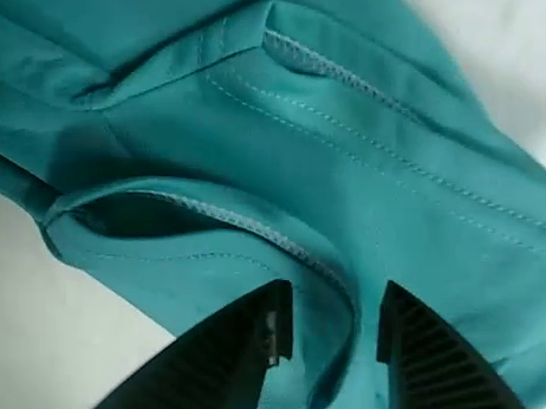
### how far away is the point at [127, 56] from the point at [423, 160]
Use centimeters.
8.6 cm

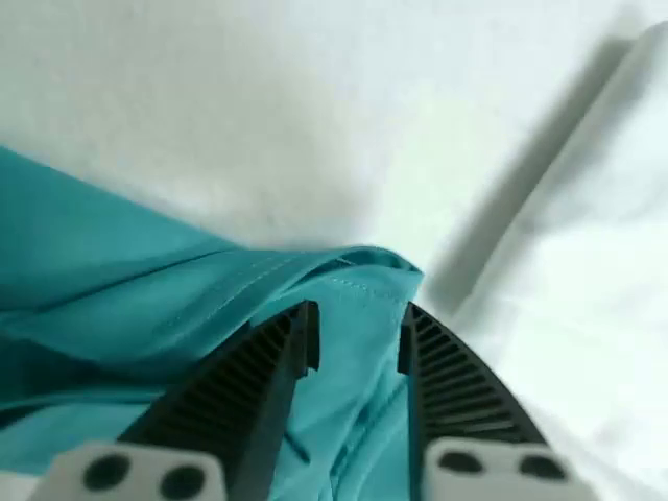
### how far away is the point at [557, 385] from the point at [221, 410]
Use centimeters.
12.1 cm

